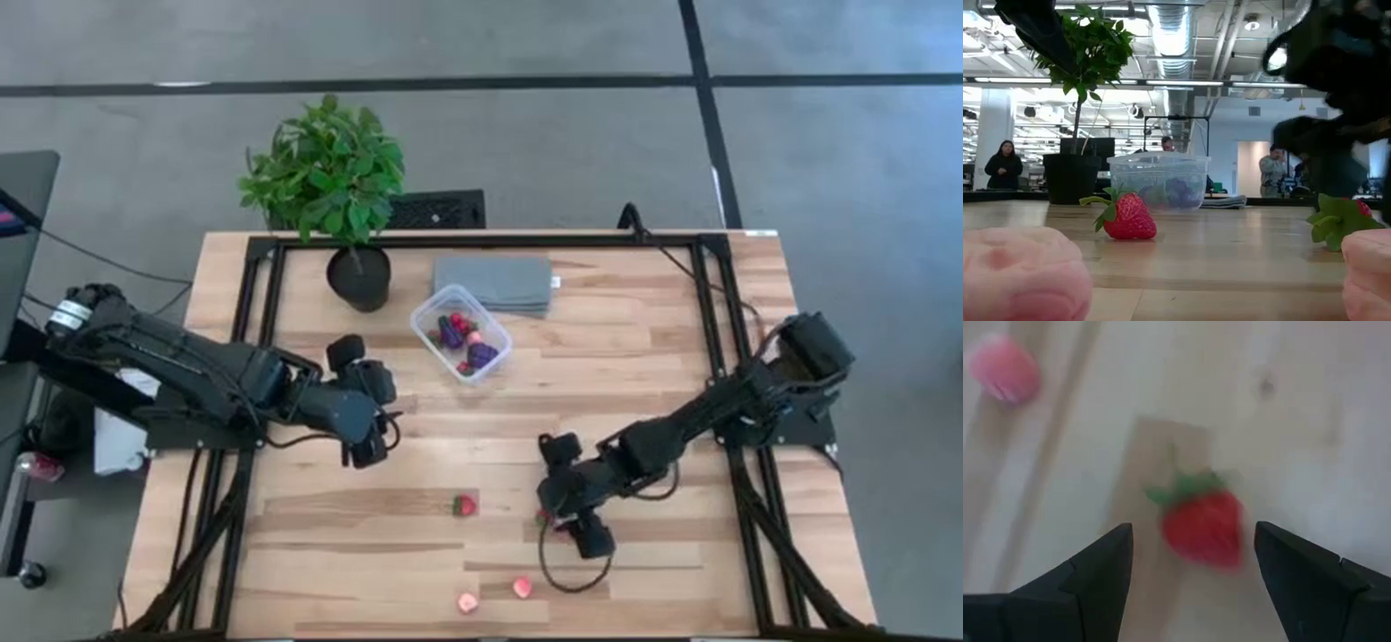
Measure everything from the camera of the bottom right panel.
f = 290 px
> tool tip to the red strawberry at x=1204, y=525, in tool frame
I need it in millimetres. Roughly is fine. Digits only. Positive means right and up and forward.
[2, 7, -7]
